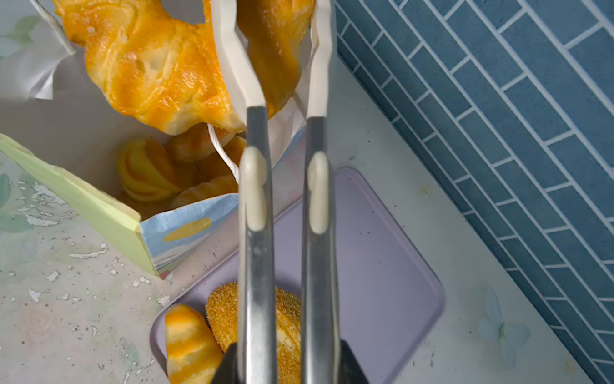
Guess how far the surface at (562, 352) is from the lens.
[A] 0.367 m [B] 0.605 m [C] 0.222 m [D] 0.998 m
B
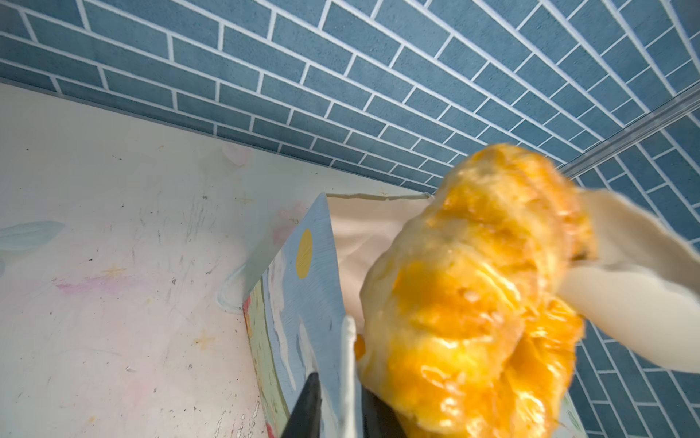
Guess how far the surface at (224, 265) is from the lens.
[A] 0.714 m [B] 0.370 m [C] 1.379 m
B
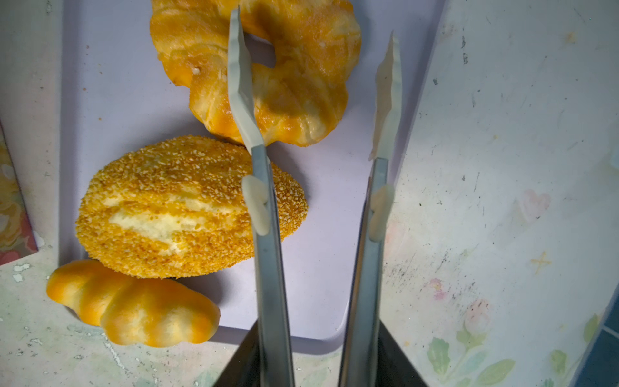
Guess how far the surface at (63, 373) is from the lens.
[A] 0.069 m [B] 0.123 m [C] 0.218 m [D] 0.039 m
C
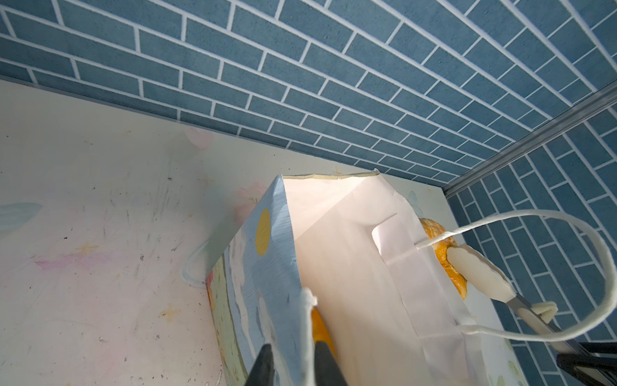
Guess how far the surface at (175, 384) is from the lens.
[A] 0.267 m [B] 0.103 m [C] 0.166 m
A
